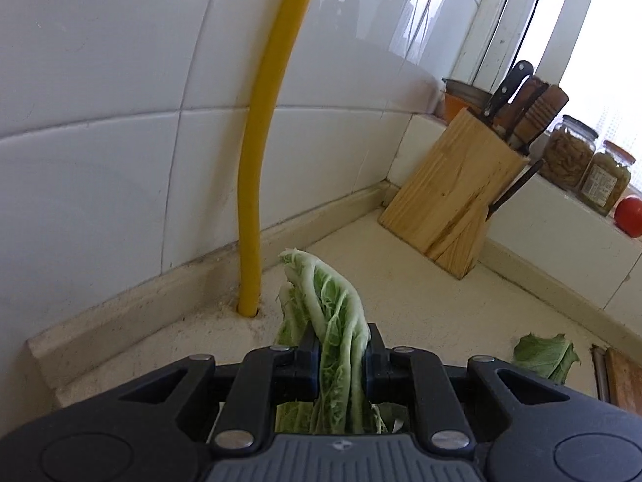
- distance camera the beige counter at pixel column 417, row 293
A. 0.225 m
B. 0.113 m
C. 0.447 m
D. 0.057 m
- C
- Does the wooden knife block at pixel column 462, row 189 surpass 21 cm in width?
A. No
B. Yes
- A
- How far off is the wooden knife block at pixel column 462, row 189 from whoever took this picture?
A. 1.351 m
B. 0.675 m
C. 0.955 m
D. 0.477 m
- D
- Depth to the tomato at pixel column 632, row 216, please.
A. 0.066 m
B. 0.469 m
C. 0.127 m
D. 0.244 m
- B
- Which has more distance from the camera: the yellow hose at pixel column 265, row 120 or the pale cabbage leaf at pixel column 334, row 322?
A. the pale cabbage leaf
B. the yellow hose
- B
